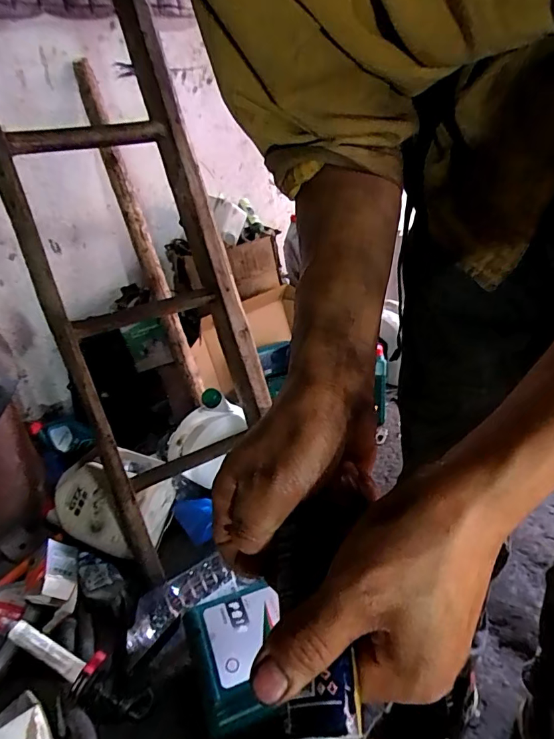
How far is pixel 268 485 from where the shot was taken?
216 mm

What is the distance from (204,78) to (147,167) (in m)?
0.34

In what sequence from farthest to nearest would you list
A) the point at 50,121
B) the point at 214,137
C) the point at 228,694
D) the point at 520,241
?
the point at 214,137 > the point at 50,121 > the point at 228,694 > the point at 520,241

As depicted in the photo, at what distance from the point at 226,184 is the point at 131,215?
0.50 meters

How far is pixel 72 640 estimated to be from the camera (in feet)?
2.79

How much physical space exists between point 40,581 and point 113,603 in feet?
0.51

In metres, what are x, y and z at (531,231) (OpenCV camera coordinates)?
(0.219, -0.119, 0.382)

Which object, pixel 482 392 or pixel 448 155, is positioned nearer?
pixel 448 155

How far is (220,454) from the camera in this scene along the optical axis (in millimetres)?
1019

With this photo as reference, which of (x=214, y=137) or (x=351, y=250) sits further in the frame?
(x=214, y=137)

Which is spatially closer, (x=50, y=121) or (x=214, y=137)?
(x=50, y=121)

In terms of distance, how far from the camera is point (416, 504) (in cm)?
17.9

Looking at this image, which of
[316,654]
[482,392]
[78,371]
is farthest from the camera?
[78,371]

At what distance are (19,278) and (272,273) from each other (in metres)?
0.77

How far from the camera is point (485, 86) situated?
35.4 cm

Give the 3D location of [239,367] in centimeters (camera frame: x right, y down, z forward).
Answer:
(-8.5, -0.5, 100.6)

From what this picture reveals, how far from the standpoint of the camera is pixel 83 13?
1.14m

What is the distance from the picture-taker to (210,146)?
1524 millimetres

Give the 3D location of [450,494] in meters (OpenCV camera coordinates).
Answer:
(0.069, 0.050, 0.177)

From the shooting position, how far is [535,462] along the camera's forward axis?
6.87 inches

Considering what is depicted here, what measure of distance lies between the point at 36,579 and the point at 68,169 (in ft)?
3.60

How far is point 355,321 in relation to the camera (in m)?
0.27

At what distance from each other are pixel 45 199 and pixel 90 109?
0.28m
